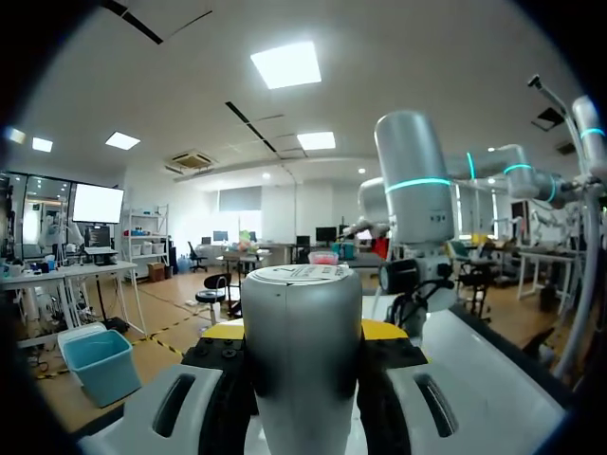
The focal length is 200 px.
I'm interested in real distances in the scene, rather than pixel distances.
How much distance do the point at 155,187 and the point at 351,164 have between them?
15.668 feet

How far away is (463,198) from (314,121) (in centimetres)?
411.0

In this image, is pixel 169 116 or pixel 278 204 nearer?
pixel 169 116

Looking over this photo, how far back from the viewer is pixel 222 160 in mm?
3891

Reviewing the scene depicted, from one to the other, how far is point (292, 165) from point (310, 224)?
1.607 metres

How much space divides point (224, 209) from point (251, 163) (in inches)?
74.73

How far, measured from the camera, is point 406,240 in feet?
0.753

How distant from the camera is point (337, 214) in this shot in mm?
5073

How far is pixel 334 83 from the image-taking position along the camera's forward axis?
1.763m

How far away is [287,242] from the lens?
5.207 meters

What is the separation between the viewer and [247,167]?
4178 mm

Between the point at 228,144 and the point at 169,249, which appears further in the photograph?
the point at 169,249

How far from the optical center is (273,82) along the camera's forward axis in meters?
1.641

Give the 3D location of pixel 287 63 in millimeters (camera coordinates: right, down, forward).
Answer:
(-190, -1600, 1354)

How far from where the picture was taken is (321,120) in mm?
2604

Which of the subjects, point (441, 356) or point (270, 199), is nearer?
point (441, 356)

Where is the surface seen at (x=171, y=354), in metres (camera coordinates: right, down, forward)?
(-1.157, 1.018, 1.170)
